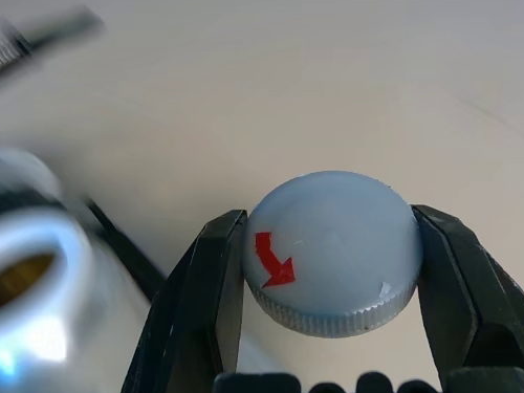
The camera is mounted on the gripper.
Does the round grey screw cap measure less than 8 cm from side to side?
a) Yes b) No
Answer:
a) Yes
